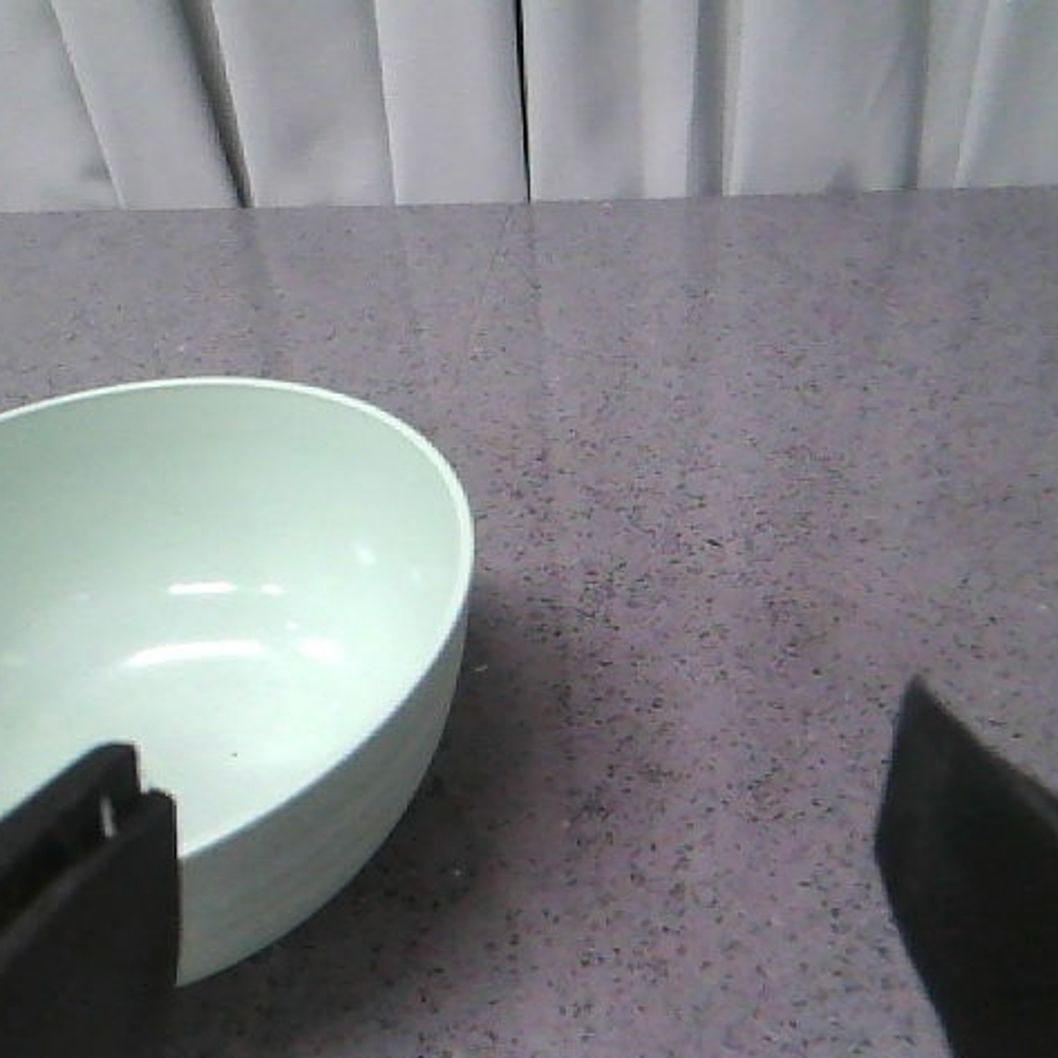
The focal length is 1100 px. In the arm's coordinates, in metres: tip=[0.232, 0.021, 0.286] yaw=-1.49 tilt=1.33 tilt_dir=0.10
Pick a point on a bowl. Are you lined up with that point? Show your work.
Bowl: pixel (126, 607)
Where the gripper would land if lowered vertically: below the image
Offset right in the image ≈ -0.144 m
Offset up in the image ≈ 0.213 m
Image right, in the arm's axes = (cos(yaw), sin(yaw)) = (cos(-1.49), sin(-1.49)) = (0.081, -0.997)
Image up, in the arm's axes = (-sin(yaw), cos(yaw)) = (0.997, 0.081)
Move = offset right × image right + offset up × image up = -0.144 × (0.081, -0.997) + 0.213 × (0.997, 0.081) = (0.201, 0.161) m
New position = tip + move = (0.232, 0.021) + (0.201, 0.161) = (0.433, 0.182) m
Length of the move = √(0.201² + 0.161²) = 0.258 m
Lined up (within 0.02 m)? 0.258 ≥ 0.02, so no
